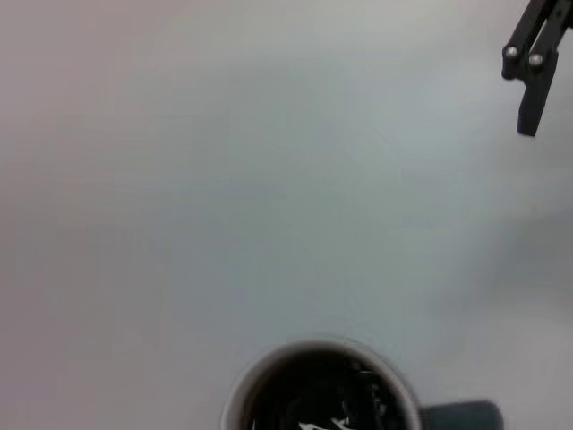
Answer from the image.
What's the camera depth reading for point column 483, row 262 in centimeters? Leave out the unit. 31.4
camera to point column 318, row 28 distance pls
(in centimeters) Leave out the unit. 39.9
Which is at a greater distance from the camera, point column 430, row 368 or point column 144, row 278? point column 144, row 278
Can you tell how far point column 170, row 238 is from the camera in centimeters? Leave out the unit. 35.5
